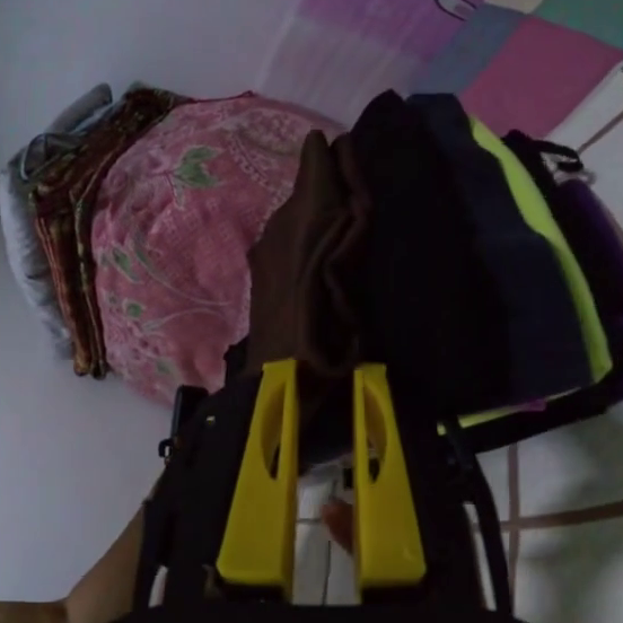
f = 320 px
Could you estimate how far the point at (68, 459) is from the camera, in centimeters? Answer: Roughly 145.2 cm
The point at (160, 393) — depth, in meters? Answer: Roughly 1.726 m
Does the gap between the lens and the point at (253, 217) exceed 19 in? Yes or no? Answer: Yes
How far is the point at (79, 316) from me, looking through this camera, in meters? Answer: Roughly 1.291 m
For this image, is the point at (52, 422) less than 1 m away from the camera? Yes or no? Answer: No
